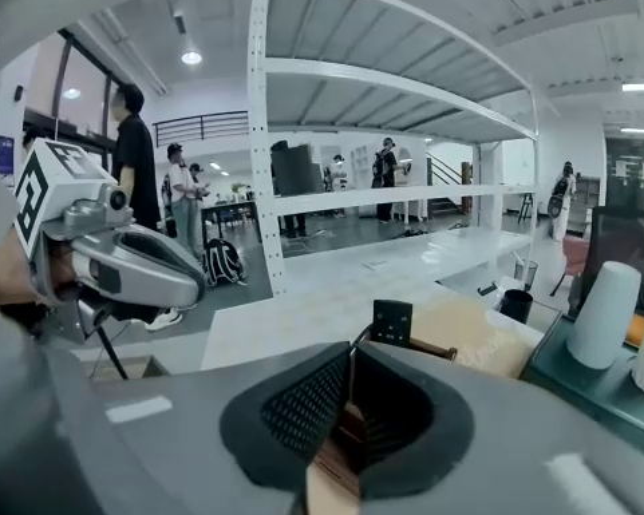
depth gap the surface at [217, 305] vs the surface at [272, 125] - 0.56 meters
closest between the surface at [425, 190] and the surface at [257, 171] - the surface at [257, 171]
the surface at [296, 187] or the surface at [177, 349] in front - the surface at [296, 187]
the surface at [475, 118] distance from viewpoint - 0.77 meters
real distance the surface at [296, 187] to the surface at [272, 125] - 0.62 meters
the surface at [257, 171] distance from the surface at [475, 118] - 1.17 meters
